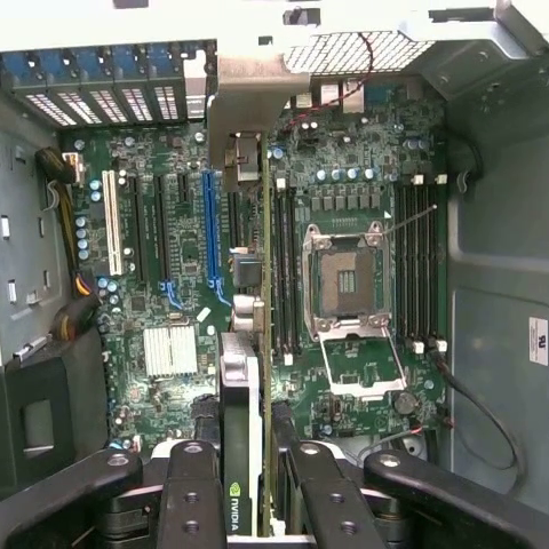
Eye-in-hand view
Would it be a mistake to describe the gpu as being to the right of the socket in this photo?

yes

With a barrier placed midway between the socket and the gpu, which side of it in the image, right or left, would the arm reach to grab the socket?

right

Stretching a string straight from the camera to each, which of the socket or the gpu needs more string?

the socket

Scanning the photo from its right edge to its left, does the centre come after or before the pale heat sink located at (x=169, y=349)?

before

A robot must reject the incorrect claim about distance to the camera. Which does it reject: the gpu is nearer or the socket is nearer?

the socket is nearer

